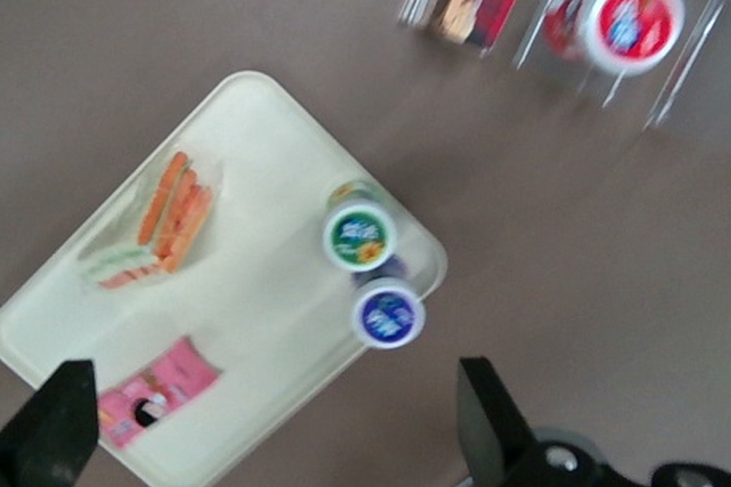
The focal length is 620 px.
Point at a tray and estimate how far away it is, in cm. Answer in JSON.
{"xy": [259, 299], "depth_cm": 57.4}
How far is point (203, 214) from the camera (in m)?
0.550
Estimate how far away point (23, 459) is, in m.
0.105
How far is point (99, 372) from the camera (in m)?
0.591
